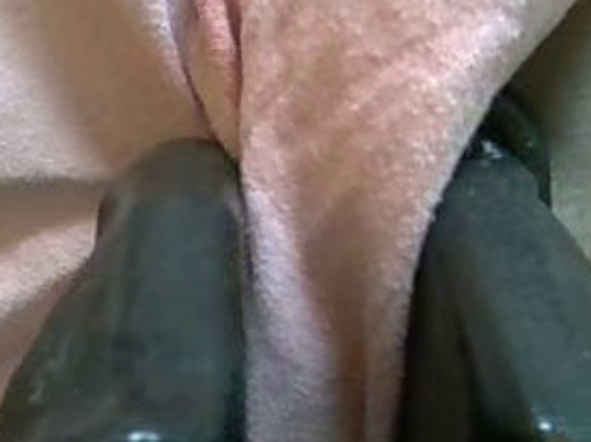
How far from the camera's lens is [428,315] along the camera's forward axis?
64mm

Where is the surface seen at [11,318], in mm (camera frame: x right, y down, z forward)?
(-34, 12, 102)

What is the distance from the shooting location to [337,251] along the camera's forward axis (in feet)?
0.231

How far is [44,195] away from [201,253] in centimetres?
4.1

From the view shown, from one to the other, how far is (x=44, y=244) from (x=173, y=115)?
0.024 m

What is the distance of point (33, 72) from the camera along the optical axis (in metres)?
0.096

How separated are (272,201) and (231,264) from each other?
0.033 ft

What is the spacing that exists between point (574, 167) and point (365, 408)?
33mm

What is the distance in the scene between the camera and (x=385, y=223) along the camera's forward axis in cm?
6.7

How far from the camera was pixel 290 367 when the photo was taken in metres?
0.070

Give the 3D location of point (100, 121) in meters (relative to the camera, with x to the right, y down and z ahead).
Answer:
(-0.021, -0.011, 0.094)

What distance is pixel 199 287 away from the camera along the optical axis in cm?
6.1

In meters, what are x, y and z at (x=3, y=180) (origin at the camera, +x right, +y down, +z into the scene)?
(-0.034, -0.005, 0.099)

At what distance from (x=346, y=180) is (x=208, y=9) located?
25 mm

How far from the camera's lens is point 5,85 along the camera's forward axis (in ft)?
0.315

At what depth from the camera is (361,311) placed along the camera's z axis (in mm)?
70

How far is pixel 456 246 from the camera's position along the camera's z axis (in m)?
0.064
